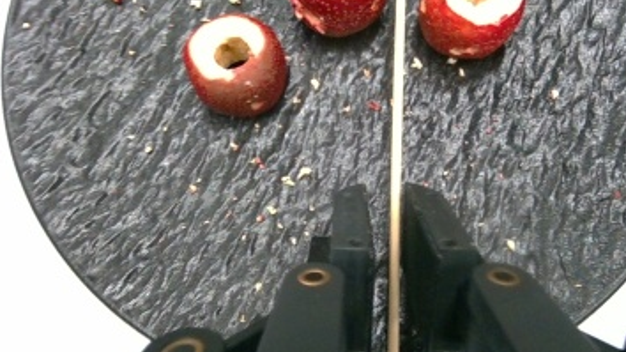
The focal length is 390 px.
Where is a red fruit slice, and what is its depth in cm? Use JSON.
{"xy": [234, 55], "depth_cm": 11.5}
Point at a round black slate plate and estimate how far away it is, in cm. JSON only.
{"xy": [559, 170], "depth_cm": 11.4}
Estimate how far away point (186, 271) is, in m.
0.106
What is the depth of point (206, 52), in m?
0.109
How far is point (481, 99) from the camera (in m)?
0.124
